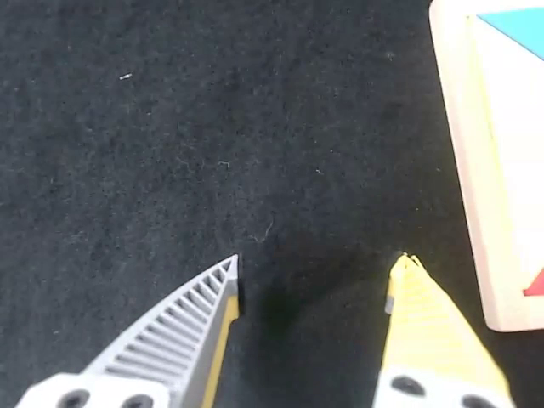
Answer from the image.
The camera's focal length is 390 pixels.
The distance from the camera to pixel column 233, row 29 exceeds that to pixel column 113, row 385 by 77 mm.
